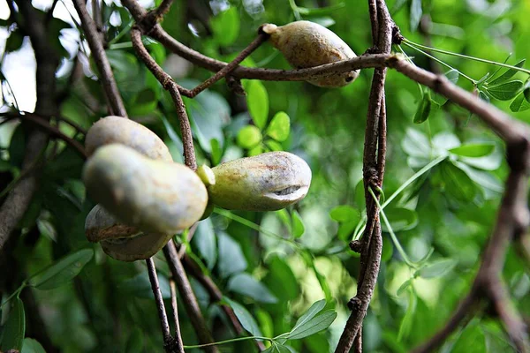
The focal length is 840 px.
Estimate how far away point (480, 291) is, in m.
0.380
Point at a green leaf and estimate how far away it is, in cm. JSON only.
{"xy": [62, 270], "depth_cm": 61.7}
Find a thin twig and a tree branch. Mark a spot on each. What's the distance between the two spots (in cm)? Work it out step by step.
Thin twig: at (173, 93), depth ≈ 52.3 cm
Tree branch: at (159, 304), depth ≈ 54.3 cm
Offset in the image plane ≈ 13.6 cm
Depth offset = 54.3 - 52.3 = 2.0 cm
Total distance = sqrt(offset in the image plane^2 + depth offset^2) = sqrt(13.6^2 + 2.0^2) = 13.7 cm
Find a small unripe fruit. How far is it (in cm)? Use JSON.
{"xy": [145, 190], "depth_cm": 42.2}
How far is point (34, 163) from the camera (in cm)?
69.4
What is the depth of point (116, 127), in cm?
46.8
